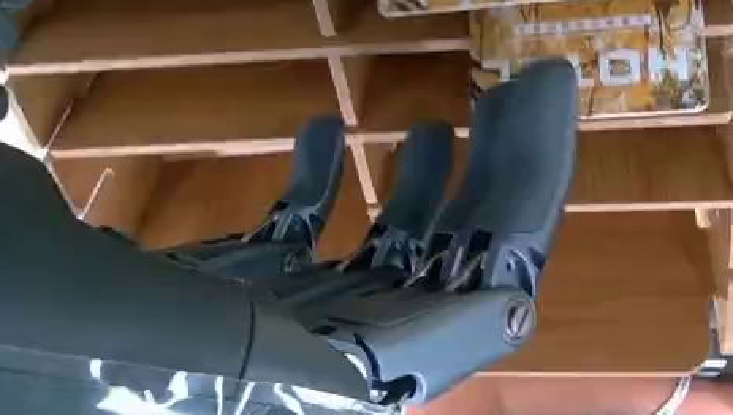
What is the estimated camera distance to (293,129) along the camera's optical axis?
0.195m

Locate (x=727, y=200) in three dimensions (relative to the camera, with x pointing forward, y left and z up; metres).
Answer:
(0.167, -0.094, 0.001)

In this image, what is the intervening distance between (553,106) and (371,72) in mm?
79

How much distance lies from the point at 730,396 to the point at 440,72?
0.512m

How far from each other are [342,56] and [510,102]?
0.185 feet

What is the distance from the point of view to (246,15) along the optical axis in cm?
19.0

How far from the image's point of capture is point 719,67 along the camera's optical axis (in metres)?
0.159

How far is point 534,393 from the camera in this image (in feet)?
1.802

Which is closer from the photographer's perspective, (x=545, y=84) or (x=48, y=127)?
(x=545, y=84)

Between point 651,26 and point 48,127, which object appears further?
point 48,127

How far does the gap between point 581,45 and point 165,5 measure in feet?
0.399

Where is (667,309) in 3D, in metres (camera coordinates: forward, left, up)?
(0.207, -0.094, -0.032)

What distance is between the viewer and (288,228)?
0.163 meters

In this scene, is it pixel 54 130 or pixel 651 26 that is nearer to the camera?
pixel 651 26

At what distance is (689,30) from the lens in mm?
140

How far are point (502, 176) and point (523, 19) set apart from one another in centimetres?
4.6

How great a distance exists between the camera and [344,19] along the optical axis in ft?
0.577

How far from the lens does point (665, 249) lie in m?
0.219

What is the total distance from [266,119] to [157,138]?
34mm

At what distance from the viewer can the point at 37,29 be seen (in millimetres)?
215

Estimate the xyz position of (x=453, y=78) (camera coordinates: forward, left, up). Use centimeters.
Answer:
(19.0, -2.5, 3.6)
